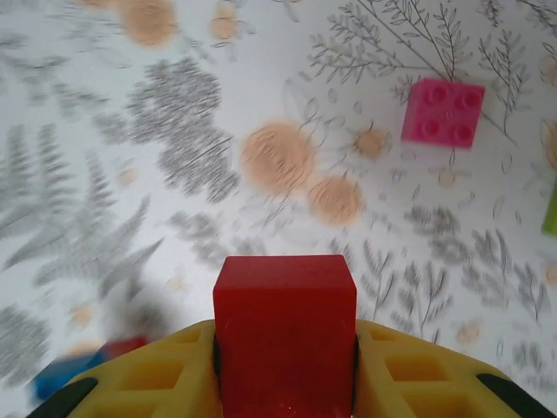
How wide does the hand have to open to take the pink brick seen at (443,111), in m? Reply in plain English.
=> The pink brick seen at (443,111) measures 0.035 metres across.
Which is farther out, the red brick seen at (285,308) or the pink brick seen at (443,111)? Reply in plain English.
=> Between the red brick seen at (285,308) and the pink brick seen at (443,111), the object deeper in the scene is the pink brick.
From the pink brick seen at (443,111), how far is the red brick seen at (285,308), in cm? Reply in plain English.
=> The vector from the pink brick seen at (443,111) to the red brick seen at (285,308) has a length of 14.2 centimetres.
